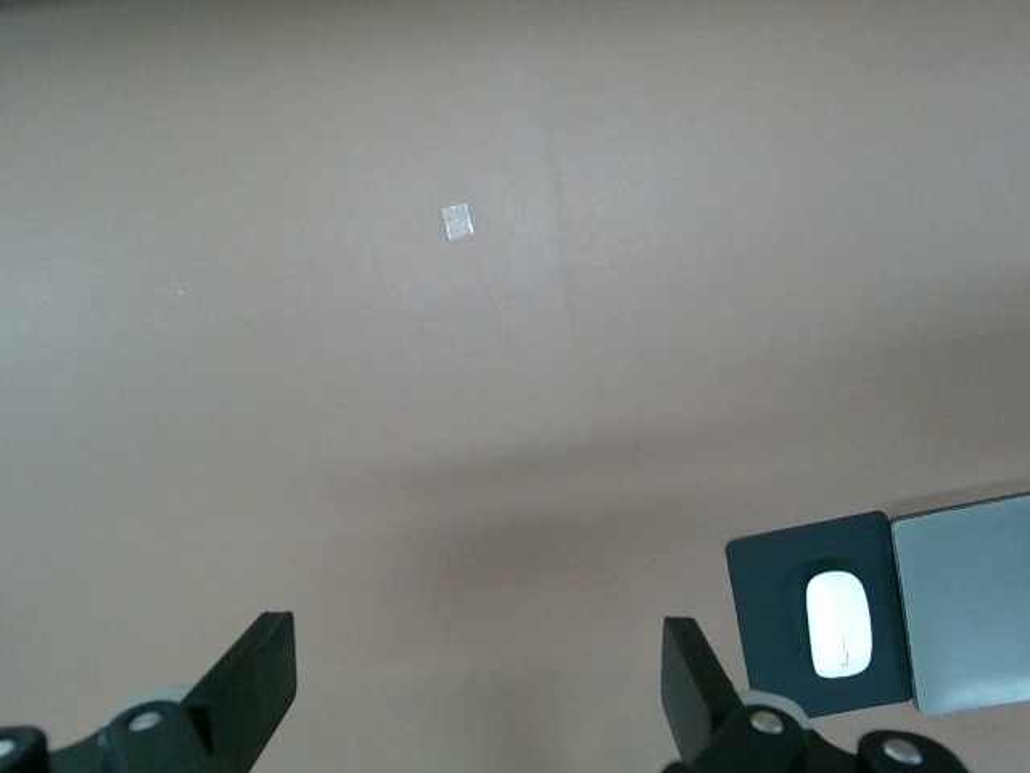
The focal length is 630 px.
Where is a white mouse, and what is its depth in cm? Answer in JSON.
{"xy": [834, 595], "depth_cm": 61.7}
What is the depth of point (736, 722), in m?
0.10
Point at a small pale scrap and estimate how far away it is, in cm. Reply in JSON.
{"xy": [456, 216], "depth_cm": 59.0}
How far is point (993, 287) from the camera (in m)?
0.58
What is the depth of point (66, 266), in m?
0.61
